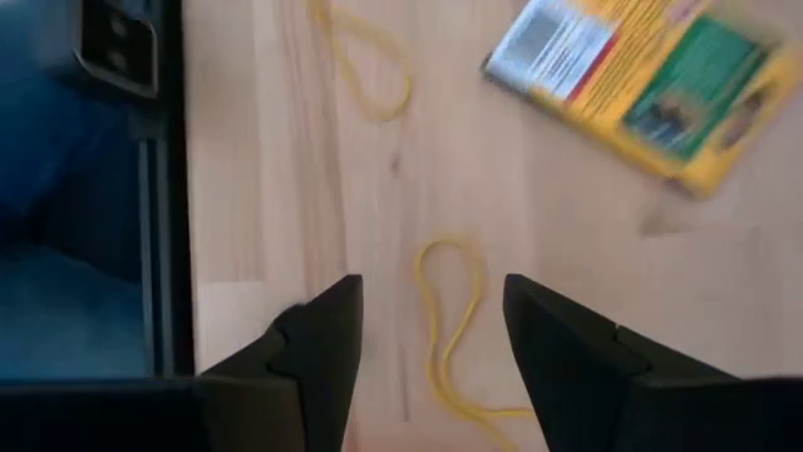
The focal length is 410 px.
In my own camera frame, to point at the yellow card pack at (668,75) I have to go up.
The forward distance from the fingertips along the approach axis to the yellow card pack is 9.2 centimetres.
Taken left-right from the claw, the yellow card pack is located 10.6 centimetres to the right.
